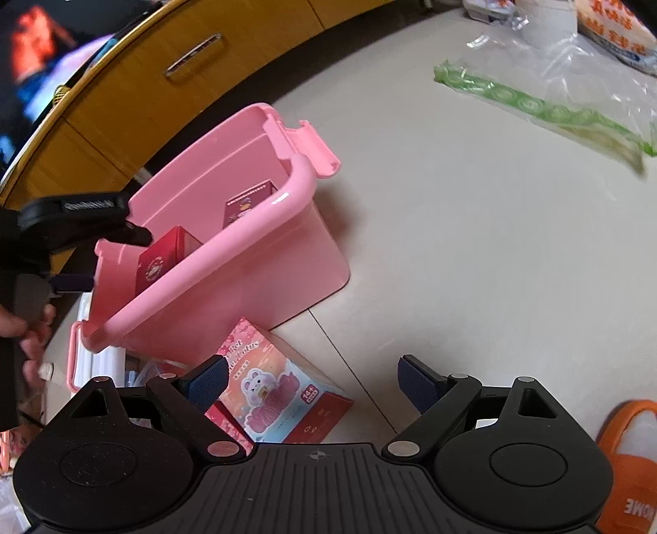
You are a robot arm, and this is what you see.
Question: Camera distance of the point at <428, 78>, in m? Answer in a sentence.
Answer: The estimated depth of the point at <428, 78> from the camera is 0.448 m.

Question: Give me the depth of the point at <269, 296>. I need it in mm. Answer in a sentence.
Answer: The range from the camera to the point at <269, 296> is 289 mm.

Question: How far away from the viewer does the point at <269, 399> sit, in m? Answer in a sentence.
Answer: From where the picture was taken, the point at <269, 399> is about 0.231 m away.

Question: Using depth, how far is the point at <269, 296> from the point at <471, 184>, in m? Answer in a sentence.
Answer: The point at <269, 296> and the point at <471, 184> are 0.269 m apart.

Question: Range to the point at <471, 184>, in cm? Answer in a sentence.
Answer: The range from the camera to the point at <471, 184> is 31.9 cm.

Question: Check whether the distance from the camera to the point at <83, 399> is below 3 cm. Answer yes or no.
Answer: no

